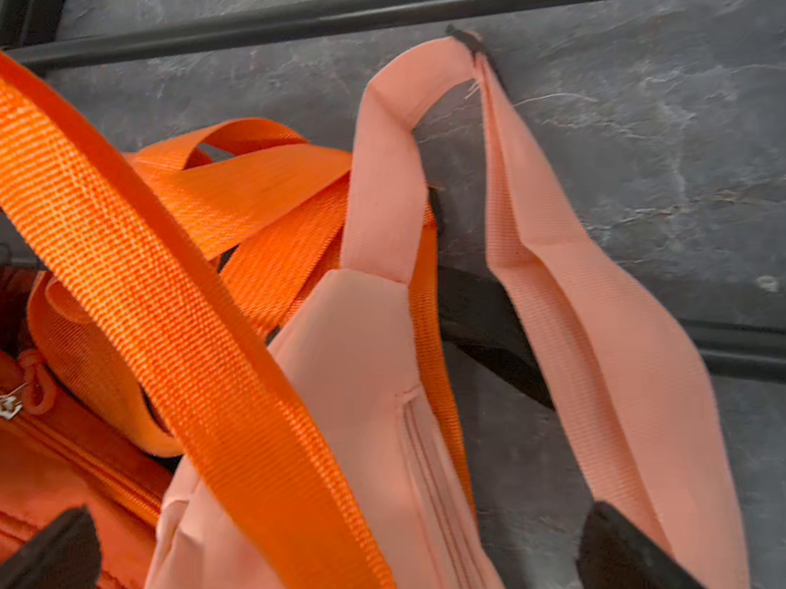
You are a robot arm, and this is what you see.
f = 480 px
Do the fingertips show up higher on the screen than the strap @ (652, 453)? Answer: no
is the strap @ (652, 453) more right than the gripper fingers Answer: yes
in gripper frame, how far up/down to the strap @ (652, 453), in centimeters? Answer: down by 3.5 centimetres
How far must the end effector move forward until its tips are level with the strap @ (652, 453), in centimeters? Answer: 5.4 centimetres
